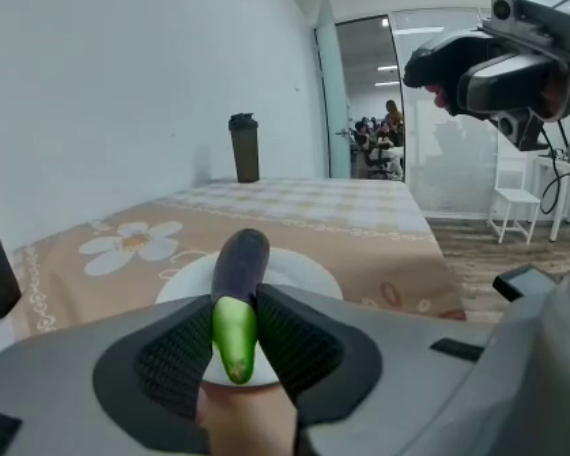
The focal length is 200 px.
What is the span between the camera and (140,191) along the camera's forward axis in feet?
1.51

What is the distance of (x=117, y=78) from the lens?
31.3 cm

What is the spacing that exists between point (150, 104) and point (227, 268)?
57.4 centimetres

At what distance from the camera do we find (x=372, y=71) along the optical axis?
235.0cm

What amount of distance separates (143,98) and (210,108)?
0.28m

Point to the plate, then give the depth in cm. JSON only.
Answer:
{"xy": [308, 275], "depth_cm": 20.8}

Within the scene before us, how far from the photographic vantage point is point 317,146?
1833 millimetres

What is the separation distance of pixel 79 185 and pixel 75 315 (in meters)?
0.36

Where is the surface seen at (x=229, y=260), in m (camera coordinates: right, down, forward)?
(-0.038, 0.024, 0.141)

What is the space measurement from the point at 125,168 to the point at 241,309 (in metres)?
0.52

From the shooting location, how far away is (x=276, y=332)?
0.322 feet

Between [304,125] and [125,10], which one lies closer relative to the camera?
[125,10]

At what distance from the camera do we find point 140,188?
45.9 cm

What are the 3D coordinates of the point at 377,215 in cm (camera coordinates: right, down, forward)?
(15.5, -1.7, 34.5)

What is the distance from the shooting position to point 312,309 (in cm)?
8.8

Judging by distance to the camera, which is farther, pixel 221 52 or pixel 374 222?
pixel 221 52

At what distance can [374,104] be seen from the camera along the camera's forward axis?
8.552ft

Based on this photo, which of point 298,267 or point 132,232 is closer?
point 298,267
